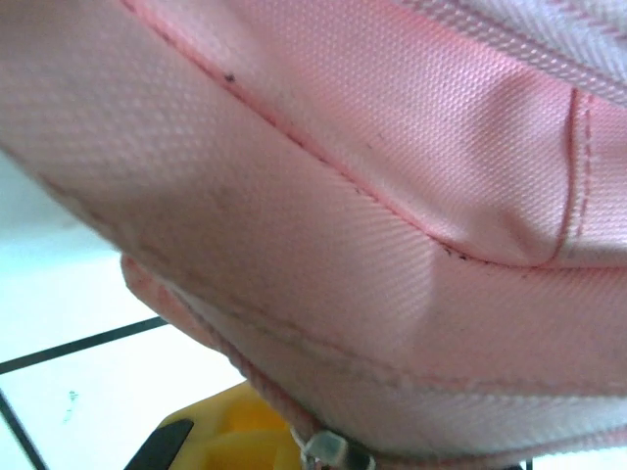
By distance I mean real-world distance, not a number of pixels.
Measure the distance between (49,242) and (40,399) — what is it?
0.06 m

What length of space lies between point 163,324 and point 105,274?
0.03 m

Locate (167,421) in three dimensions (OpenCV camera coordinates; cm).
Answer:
(-2.4, 3.1, 6.4)

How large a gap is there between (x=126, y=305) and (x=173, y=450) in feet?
0.27

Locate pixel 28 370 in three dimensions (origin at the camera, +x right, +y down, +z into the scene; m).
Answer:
(-0.094, 0.044, 0.127)

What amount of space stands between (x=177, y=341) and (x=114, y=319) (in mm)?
22

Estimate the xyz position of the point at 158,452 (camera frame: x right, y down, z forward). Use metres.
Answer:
(-0.022, 0.031, 0.056)

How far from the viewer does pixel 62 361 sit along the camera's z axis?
0.422 ft

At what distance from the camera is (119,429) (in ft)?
0.46

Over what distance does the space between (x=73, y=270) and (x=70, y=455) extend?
0.238 ft

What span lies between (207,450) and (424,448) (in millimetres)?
33

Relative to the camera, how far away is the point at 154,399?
14.1 cm

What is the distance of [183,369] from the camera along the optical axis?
5.51 inches

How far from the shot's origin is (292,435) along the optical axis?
0.06 metres

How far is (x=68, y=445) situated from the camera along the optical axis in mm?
138

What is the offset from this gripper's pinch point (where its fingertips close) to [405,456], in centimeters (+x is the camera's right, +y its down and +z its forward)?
(1.3, 0.0, -3.4)

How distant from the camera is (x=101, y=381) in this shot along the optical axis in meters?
0.13

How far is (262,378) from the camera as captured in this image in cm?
6.6

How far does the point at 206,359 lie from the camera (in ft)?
0.46
